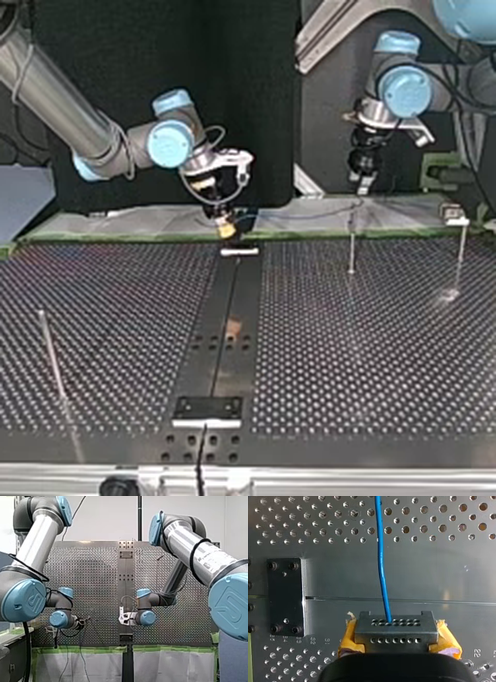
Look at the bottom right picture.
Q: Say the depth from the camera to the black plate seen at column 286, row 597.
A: 29.7 centimeters.
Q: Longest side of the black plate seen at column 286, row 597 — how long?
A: 9.8 centimeters.
